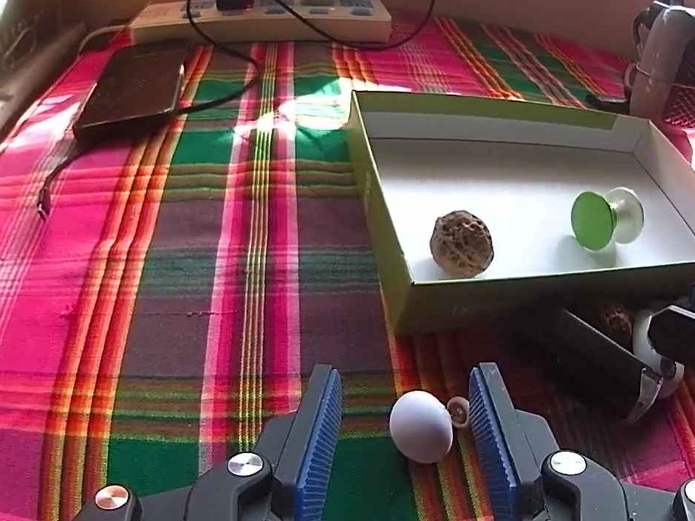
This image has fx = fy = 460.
If this photo were flipped vertically, which side would the phone be on, right or left? Left
Turning the picture 90 degrees clockwise into portrait, which half would hold the plaid cloth at (108, 321), the bottom or top? Top
Which of the image's two halves, left or right, should you print if you want the phone in the print? Left
